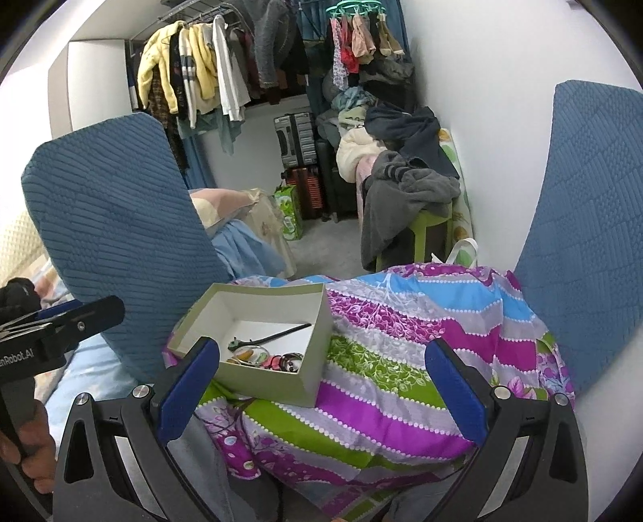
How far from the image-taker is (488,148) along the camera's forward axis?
608 millimetres

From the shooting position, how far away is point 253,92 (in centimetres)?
163.6

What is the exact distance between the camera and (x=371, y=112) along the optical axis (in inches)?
41.03

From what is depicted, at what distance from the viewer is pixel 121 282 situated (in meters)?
0.312

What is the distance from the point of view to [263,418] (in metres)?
0.326

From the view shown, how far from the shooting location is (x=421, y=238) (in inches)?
32.28

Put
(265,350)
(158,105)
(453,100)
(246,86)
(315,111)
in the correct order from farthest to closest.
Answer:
(315,111), (246,86), (158,105), (453,100), (265,350)

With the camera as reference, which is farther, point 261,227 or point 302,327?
point 261,227

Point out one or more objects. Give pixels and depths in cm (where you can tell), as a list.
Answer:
- colourful striped quilt (402,342): 41.3 cm
- open grey-green box (277,385): 30.5 cm
- dark beaded bracelet (290,360)
- black hair stick (282,333): 47.1 cm

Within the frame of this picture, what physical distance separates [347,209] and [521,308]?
1467mm

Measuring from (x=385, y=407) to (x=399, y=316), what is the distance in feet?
0.640

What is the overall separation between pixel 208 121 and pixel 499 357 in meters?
2.124

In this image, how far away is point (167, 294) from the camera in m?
0.414

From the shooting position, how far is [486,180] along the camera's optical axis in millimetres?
680

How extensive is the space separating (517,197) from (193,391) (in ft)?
2.530

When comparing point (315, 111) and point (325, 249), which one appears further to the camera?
point (315, 111)

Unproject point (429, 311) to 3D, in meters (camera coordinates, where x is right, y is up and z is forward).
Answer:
(0.216, -0.086, 0.446)

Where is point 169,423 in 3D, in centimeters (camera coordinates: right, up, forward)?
(-5.1, -5.3, 6.0)
